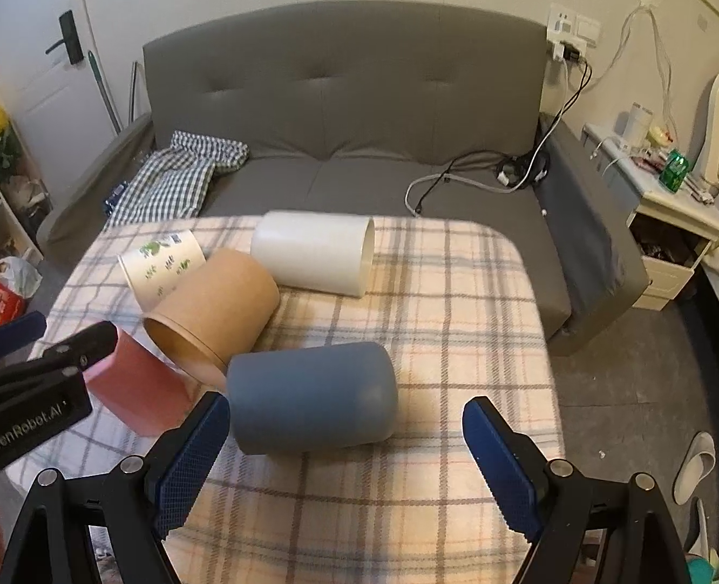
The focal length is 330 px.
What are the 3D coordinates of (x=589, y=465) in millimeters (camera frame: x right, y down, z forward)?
(586, 426, 604)

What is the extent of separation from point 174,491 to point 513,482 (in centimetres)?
8.8

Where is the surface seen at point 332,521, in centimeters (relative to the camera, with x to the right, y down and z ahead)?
(-1.7, 15.6, 18.7)

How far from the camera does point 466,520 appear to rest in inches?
7.23

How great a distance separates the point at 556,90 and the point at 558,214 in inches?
17.23

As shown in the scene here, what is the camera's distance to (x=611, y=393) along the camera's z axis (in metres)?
0.717

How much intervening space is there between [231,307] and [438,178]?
695 millimetres

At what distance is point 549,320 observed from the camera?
585mm

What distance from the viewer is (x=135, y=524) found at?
0.045 metres

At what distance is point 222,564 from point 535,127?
101.6 centimetres

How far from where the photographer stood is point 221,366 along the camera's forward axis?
0.207 metres

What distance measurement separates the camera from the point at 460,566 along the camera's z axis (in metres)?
0.161

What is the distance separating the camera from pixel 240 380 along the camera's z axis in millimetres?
184

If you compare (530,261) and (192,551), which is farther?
(530,261)

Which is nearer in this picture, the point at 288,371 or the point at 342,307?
the point at 288,371

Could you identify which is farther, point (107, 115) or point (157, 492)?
point (107, 115)

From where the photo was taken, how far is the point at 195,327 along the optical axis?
19.9 centimetres

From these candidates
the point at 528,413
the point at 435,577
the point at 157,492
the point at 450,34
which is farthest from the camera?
the point at 450,34

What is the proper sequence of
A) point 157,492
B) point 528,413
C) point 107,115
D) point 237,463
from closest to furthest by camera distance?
1. point 157,492
2. point 237,463
3. point 528,413
4. point 107,115

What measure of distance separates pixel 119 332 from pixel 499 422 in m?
0.219

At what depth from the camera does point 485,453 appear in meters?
0.089

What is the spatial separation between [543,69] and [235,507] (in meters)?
1.012

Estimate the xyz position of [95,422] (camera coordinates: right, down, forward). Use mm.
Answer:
(-247, 120, 221)
